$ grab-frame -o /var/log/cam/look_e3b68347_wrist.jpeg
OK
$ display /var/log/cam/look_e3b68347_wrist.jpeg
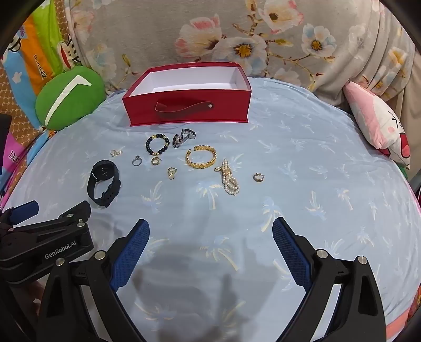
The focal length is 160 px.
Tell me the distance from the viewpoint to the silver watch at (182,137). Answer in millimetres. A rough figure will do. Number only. 353
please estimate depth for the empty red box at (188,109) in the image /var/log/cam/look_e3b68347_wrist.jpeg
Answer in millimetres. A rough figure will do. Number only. 351
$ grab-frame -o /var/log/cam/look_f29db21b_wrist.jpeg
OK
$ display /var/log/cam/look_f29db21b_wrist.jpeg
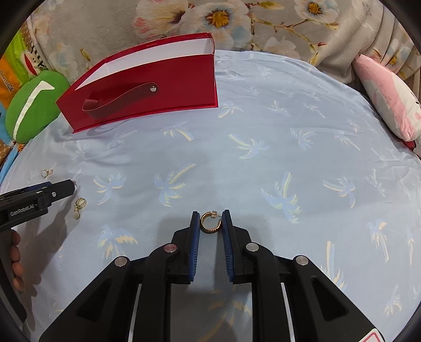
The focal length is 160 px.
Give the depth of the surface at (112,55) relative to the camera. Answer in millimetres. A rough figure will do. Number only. 312
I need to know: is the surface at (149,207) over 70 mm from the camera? yes
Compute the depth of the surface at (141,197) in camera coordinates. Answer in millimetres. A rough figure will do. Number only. 146
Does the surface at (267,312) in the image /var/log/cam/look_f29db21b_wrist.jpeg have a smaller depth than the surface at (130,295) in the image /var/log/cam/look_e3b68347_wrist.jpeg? yes
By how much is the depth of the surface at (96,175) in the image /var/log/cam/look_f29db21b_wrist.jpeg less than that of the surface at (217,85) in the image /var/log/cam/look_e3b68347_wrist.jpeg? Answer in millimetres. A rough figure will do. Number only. 362
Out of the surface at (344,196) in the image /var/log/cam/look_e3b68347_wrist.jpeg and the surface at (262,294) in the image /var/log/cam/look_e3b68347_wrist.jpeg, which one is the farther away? surface at (344,196) in the image /var/log/cam/look_e3b68347_wrist.jpeg
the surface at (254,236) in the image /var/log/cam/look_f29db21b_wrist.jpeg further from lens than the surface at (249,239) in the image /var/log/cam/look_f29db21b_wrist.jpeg yes
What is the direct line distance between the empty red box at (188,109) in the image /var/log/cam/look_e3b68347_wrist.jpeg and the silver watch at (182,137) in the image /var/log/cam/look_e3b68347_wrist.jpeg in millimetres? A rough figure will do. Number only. 68
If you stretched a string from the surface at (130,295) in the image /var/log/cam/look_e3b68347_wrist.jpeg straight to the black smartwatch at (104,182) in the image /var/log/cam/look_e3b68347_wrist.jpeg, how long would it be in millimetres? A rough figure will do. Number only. 210
